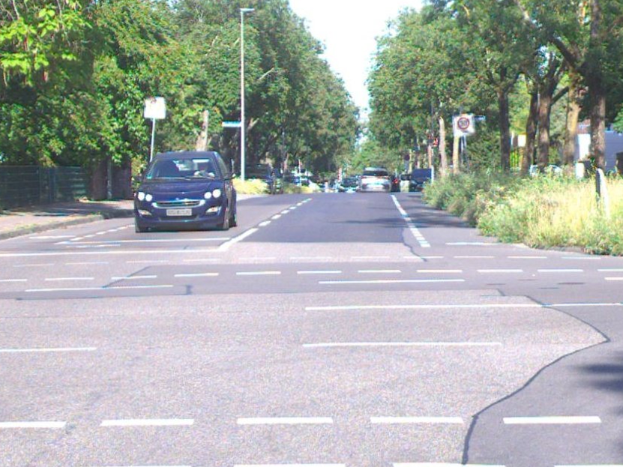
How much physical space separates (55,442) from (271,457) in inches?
54.0

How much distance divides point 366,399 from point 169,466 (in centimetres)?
303

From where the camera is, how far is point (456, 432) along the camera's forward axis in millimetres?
13010

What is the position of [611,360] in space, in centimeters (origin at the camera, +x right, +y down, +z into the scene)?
(199, 84, 1705)

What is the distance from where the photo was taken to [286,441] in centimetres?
1259

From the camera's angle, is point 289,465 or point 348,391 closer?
point 289,465

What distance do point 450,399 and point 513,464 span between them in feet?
9.45

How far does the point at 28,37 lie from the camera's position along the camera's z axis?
175 ft

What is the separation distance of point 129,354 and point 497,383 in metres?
3.57

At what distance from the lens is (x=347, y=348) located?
1862 cm

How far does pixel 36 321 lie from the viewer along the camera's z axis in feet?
70.6

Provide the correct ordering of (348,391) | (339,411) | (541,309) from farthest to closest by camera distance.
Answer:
(541,309) → (348,391) → (339,411)

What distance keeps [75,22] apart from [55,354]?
1388 inches

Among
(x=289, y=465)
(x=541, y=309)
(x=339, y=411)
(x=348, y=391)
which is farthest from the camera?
(x=541, y=309)

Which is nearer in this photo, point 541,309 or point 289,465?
point 289,465

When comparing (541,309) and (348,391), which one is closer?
(348,391)

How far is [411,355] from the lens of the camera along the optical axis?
17733 millimetres

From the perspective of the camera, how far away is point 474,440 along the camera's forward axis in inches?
497

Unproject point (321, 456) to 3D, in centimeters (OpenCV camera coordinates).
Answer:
(5, 103, 1199)

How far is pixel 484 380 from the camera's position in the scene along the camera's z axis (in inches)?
610

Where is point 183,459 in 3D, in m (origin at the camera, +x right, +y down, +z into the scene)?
(-0.59, 1.04, 11.98)

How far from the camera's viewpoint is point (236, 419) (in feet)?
45.0

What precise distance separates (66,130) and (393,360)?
52.3 m
